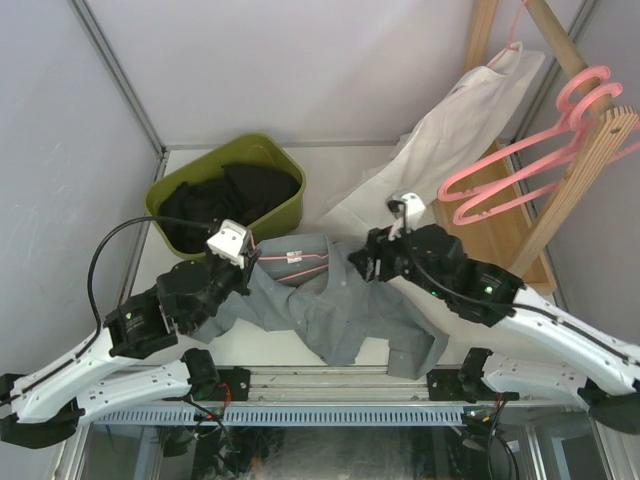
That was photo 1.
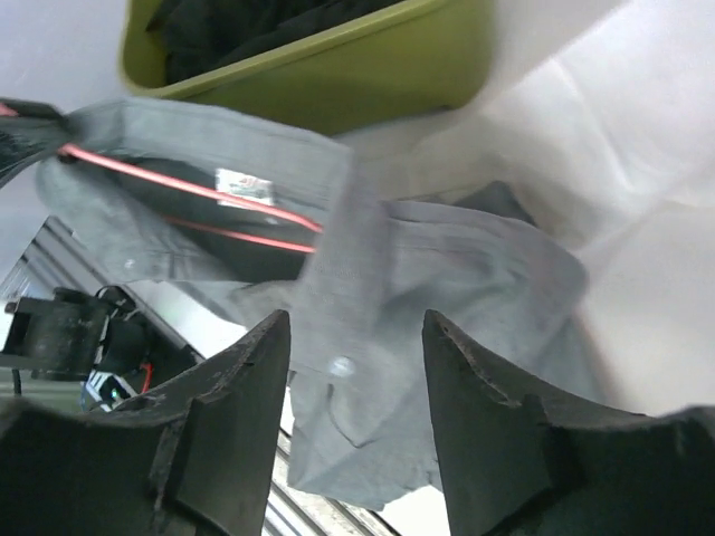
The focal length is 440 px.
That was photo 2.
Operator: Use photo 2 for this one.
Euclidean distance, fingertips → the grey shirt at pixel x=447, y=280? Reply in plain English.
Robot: Straight-line range from the fingertips to the grey shirt at pixel x=447, y=280: 9.8 centimeters.
